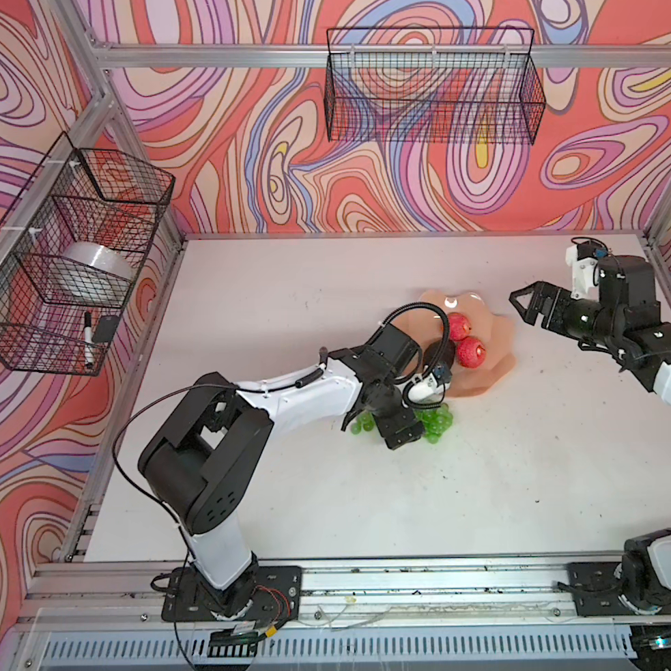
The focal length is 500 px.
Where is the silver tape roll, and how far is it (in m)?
(115, 266), 0.745 m
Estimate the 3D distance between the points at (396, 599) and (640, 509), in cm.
43.0
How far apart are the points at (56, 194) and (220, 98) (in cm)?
37.1
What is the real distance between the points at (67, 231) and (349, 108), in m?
0.562
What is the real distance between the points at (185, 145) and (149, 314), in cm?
38.8
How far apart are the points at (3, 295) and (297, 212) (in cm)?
65.3
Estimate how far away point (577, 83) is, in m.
1.001
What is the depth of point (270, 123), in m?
1.047
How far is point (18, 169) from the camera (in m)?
0.747
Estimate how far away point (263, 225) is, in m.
1.253
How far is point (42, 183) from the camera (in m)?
0.772
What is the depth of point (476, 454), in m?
0.894
